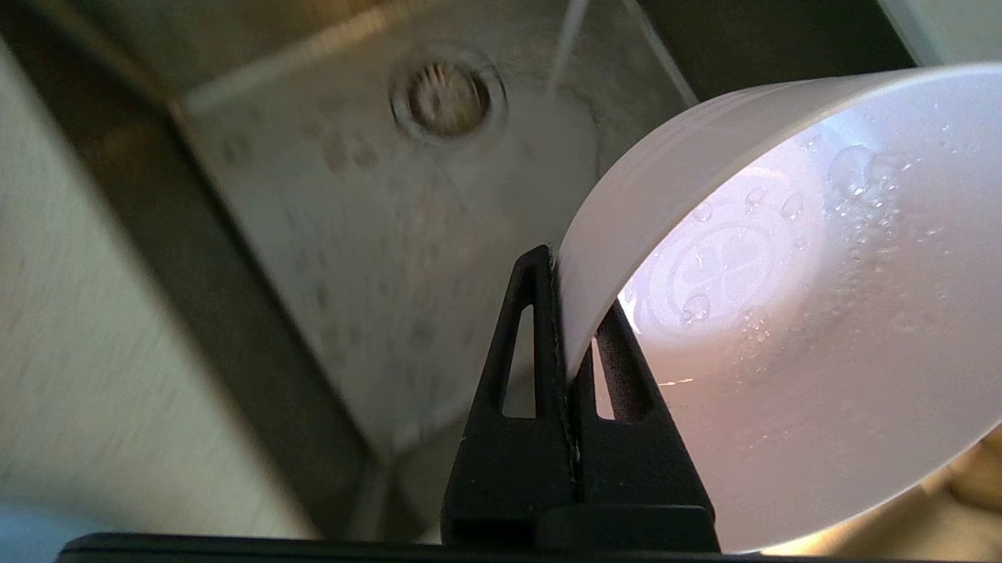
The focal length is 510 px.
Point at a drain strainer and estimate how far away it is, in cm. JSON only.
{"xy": [447, 92], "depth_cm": 52.6}
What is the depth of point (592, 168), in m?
0.558
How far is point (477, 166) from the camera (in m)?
0.530
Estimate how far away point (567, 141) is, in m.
0.556
